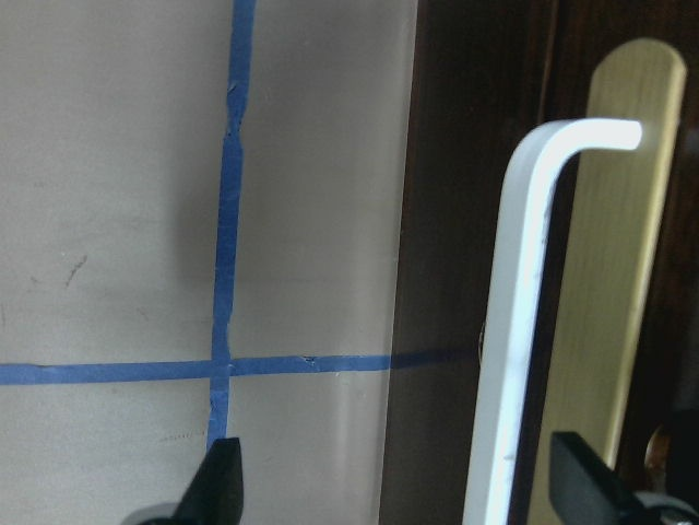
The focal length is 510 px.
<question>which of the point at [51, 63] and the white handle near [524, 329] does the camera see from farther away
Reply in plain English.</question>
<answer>Between the white handle near [524, 329] and the point at [51, 63], the one that lies farther from the camera is the point at [51, 63].</answer>
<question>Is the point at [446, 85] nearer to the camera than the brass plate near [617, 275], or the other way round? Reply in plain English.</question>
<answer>When the brass plate near [617, 275] and the point at [446, 85] are compared by distance to the camera, the closer is the brass plate near [617, 275].</answer>
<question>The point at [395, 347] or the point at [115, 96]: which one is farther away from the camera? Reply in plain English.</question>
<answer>Out of the point at [395, 347] and the point at [115, 96], the one further from the camera is the point at [395, 347].</answer>
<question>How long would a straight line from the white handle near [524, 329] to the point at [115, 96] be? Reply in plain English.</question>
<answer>The distance of the white handle near [524, 329] from the point at [115, 96] is about 209 millimetres.</answer>
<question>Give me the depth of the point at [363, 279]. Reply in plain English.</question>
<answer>From the viewpoint of this photo, the point at [363, 279] is 292 millimetres away.</answer>
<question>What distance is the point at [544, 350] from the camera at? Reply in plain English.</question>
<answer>The depth of the point at [544, 350] is 160 millimetres.</answer>
